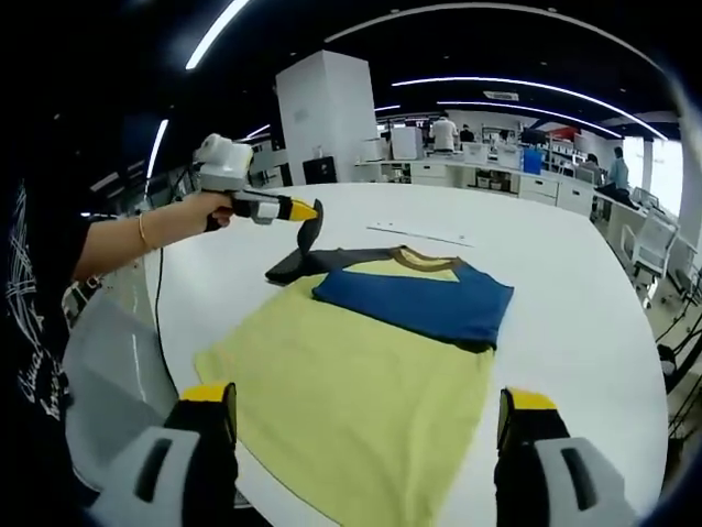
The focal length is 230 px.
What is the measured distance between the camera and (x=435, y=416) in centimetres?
17.5

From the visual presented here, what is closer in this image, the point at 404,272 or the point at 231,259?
the point at 404,272

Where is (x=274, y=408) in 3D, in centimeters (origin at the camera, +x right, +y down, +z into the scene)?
(-8.7, 15.8, 20.9)

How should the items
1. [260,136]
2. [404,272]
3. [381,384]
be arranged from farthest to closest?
[260,136]
[404,272]
[381,384]

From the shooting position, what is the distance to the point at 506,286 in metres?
0.316

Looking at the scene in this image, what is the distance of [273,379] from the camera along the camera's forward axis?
0.805 ft

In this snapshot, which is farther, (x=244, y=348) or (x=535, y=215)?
(x=535, y=215)

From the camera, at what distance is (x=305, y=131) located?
2.944 m

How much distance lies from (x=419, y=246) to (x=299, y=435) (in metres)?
0.419

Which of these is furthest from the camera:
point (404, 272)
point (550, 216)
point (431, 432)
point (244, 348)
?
point (550, 216)

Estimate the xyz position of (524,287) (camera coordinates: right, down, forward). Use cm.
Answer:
(29.1, 3.6, 31.0)

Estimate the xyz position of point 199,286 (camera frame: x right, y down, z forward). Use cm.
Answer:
(-37.8, 5.1, 48.8)

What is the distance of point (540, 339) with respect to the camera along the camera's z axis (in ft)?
0.697

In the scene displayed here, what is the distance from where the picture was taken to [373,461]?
148 mm

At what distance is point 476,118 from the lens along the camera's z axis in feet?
15.149

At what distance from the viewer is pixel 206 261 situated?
2.054 ft

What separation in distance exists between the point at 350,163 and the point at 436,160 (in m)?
1.222

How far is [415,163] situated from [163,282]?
95.30 inches

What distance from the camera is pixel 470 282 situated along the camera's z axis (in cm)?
34.2

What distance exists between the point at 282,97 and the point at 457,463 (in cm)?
416.8

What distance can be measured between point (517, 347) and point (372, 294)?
0.224 meters

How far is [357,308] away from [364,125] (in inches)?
136.66
